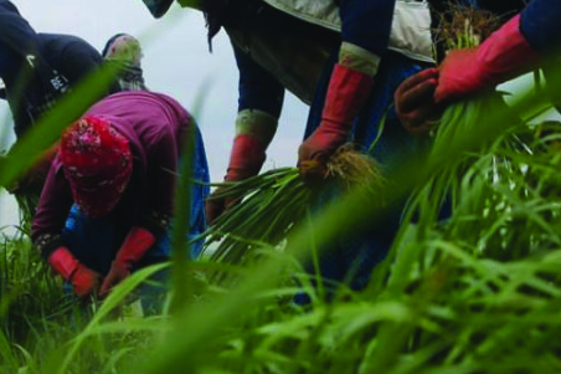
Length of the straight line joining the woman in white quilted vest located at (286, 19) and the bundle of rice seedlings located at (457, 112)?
approx. 1.05 m
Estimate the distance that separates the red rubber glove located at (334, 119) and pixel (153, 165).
approx. 1.60 m
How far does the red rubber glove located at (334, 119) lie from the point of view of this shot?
approx. 3.52 m
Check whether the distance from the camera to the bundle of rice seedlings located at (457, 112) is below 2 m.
no
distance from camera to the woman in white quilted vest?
approx. 3.87 m
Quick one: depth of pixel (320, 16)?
approx. 3.76 m
